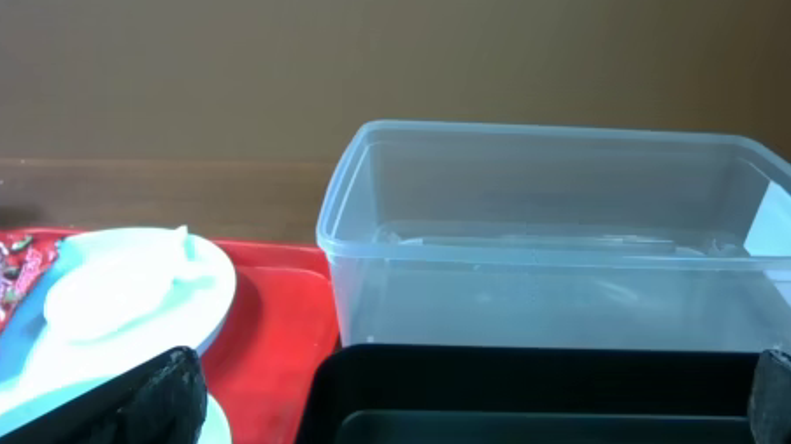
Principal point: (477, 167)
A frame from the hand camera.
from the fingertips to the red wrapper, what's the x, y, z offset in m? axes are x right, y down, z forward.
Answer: [-0.318, 0.028, 0.288]
